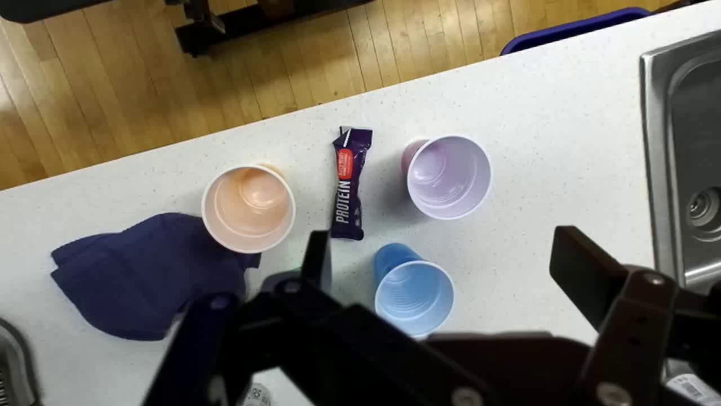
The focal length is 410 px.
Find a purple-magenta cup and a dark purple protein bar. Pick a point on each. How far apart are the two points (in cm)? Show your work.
Purple-magenta cup: pixel (444, 161), depth ≈ 52.6 cm
Dark purple protein bar: pixel (351, 144), depth ≈ 50.5 cm
Gap in the image plane ≈ 11.8 cm
Depth gap = 52.6 - 50.5 = 2.1 cm
Total distance = sqrt(gap in the image plane^2 + depth gap^2) = sqrt(11.8^2 + 2.1^2) = 12.0 cm
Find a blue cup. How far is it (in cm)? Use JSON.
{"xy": [414, 285], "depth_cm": 52.4}
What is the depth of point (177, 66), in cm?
130.3
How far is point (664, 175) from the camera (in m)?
0.58
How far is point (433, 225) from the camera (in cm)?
56.7
